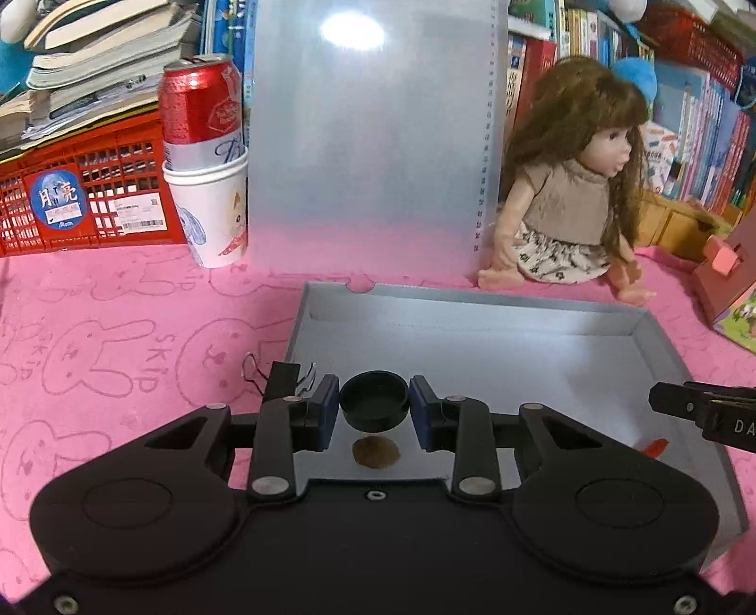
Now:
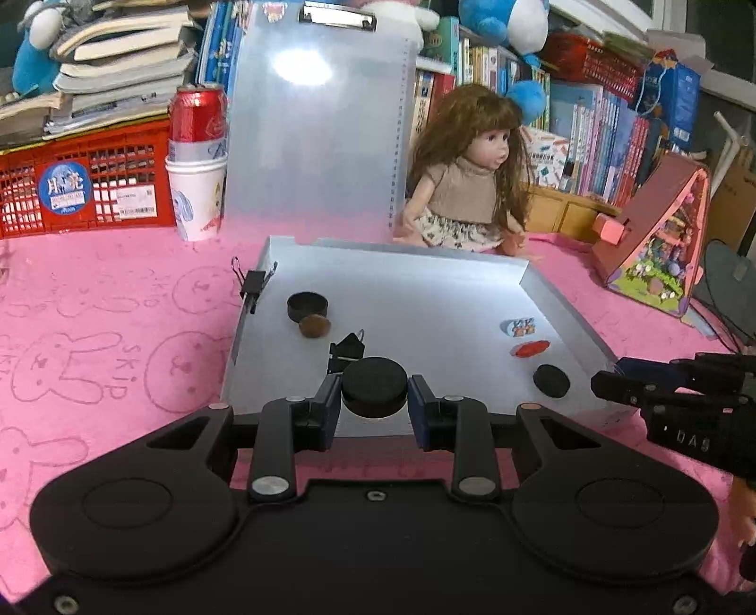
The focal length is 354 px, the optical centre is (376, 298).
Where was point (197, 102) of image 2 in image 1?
[194, 84]
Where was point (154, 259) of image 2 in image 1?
[158, 301]
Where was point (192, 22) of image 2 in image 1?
out of view
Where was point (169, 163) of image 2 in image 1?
[167, 172]
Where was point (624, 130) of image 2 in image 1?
[726, 126]
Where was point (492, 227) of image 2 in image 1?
[598, 249]
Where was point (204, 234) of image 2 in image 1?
[224, 260]
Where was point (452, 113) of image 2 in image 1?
[564, 99]
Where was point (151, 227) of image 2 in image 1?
[162, 243]
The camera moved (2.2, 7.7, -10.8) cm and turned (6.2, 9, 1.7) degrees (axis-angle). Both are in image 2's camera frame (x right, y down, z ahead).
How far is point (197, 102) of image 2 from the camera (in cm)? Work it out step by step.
In image 1: (194, 84)
Lens distortion: too large to triangulate
Depth ≈ 28.9 cm
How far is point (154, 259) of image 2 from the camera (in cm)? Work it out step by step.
In image 1: (158, 301)
Lens distortion: too large to triangulate
Depth ≈ 33.1 cm
